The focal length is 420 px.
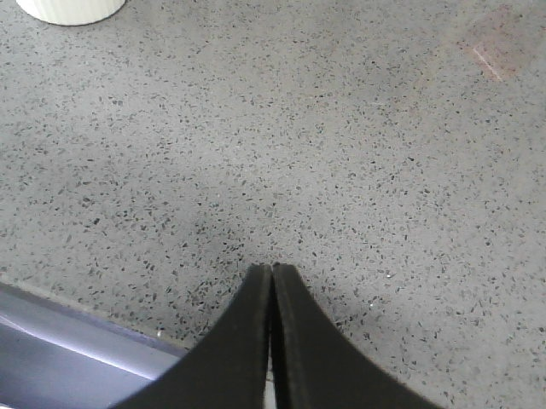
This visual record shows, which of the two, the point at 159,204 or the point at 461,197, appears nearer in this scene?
the point at 159,204

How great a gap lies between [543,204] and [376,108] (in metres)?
0.121

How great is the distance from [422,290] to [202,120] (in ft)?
0.531

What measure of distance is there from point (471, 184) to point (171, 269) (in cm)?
19.0

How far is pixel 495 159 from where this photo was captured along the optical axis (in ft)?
0.919

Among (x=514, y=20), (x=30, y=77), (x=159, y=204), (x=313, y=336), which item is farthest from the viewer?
(x=514, y=20)

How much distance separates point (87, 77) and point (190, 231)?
0.406 feet

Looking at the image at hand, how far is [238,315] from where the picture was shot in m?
0.085

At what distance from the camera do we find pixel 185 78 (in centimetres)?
27.7

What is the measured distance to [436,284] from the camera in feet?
0.754

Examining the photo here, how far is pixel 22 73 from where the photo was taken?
260 millimetres

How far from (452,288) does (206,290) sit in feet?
0.435

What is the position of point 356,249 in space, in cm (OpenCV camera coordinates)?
(4.8, 3.0, 23.3)

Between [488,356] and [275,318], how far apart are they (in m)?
0.170

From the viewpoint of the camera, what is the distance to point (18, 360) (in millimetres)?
187

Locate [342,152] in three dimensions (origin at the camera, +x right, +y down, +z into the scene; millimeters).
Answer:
(46, -27, 265)

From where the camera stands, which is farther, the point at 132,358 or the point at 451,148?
the point at 451,148

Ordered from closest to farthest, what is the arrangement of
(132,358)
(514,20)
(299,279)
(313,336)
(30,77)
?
(313,336)
(299,279)
(132,358)
(30,77)
(514,20)

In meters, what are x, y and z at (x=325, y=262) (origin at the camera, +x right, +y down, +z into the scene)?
(0.030, 0.037, 0.227)

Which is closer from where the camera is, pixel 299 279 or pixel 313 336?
pixel 313 336

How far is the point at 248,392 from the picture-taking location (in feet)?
0.195

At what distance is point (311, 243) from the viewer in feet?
0.760

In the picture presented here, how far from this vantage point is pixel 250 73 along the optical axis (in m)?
0.287
